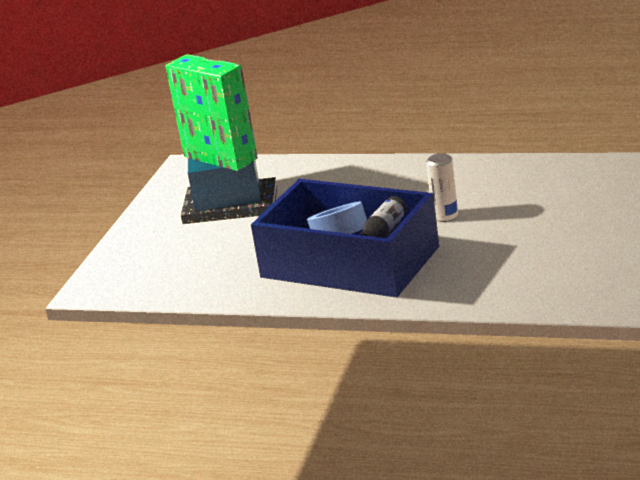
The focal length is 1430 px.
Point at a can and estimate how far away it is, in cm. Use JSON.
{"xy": [442, 186], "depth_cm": 287.1}
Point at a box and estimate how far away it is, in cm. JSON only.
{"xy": [212, 111], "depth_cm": 295.6}
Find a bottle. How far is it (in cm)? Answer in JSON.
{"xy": [385, 218], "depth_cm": 271.6}
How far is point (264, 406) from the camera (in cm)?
374.0
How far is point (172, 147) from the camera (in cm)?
530.0
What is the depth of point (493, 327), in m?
2.56
